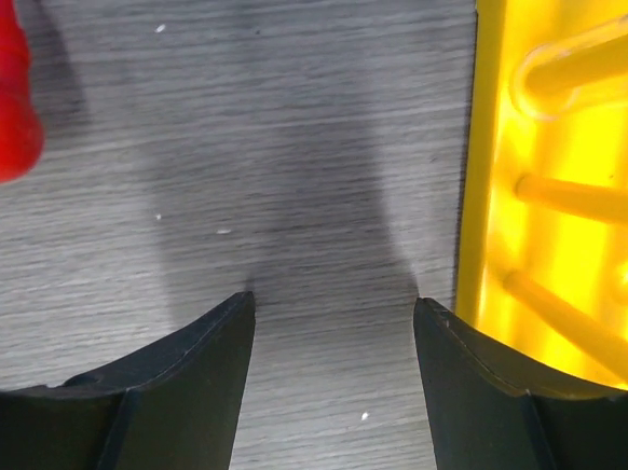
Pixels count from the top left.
If you push the red-capped bottle at (x=18, y=132) sideways from its right side, as seen from the camera, does it move away from the gripper or toward the gripper?
Away from the gripper

Measuring the red-capped bottle at (x=18, y=132)'s sideways offset from the gripper along the camera's right-to-left axis, is it positive or negative?
Positive

